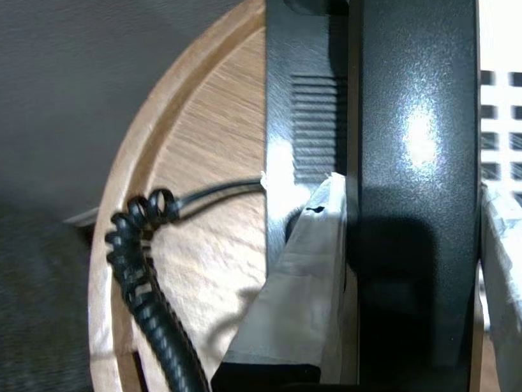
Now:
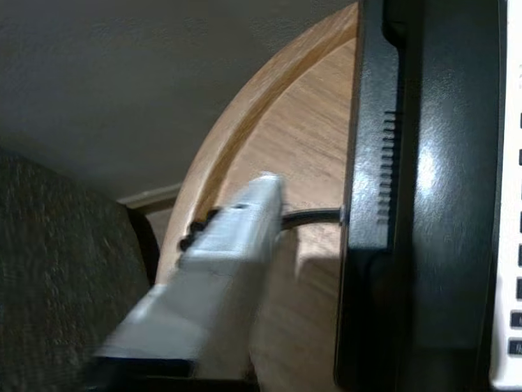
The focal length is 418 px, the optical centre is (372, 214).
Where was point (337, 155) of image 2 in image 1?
[262, 137]
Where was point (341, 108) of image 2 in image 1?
[261, 91]
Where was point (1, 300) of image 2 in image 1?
out of view
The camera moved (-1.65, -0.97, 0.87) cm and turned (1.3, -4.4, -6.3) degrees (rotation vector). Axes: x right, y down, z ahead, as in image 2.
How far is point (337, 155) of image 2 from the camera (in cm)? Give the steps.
In image 1: (262, 137)
Lens distortion: small
Without the rotation = (262, 137) rotated by (-1.3, 4.4, 6.3) degrees = (304, 138)
Parallax in x = 304 - 337 = -33 px
Pixels from centre = 304 - 372 = -68 px
Depth = (focal length * move right - pixels from centre * move ahead) / parallax = (418 * (-1.65) - (-68) * 0.87) / (-33) = (-689.7 - (-59.16)) / (-33) = -630.54 / (-33) = 19.1 cm
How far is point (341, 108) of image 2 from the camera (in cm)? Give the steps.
In image 1: (261, 91)
Lens distortion: small
Without the rotation = (261, 91) rotated by (-1.3, 4.4, 6.3) degrees = (309, 94)
Parallax in x = 309 - 341 = -32 px
Pixels from centre = 309 - 372 = -63 px
Depth = (focal length * move right - pixels from centre * move ahead) / parallax = (418 * (-1.65) - (-63) * 0.87) / (-32) = (-689.7 - (-54.81)) / (-32) = -634.89 / (-32) = 19.8 cm
